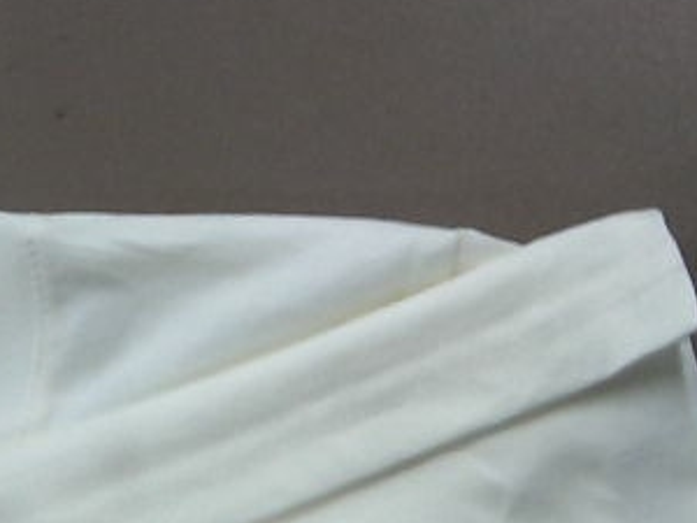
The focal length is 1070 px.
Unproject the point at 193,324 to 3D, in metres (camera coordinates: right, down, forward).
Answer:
(-0.039, 0.016, 0.269)

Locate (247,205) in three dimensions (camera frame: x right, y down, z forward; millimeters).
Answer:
(-26, -14, 271)

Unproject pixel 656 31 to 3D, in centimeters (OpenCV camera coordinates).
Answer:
(7.1, -5.3, 24.8)

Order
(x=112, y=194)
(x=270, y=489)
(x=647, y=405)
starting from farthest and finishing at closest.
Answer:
1. (x=112, y=194)
2. (x=270, y=489)
3. (x=647, y=405)

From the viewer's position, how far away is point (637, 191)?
0.805ft

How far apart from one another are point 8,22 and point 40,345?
90 millimetres

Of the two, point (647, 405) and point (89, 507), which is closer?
point (647, 405)

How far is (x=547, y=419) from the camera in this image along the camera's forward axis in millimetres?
235

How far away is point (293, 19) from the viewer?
0.272m

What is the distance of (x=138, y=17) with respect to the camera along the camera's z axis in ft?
0.932

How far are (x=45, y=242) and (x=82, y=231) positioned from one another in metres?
0.011

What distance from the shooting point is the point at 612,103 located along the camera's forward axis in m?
0.249

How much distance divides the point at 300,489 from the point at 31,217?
0.341ft

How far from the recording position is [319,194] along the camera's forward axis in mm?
266

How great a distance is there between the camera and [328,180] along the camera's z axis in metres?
0.265

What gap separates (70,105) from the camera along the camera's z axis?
0.942 ft

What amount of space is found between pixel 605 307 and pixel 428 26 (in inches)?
3.25

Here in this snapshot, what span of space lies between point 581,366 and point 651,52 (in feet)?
0.247

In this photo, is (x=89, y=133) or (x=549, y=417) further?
(x=89, y=133)

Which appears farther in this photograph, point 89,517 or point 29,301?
point 29,301

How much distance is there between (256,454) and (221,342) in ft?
0.097

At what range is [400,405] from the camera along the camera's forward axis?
24.3 centimetres

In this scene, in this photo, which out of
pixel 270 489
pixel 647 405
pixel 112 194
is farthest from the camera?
pixel 112 194
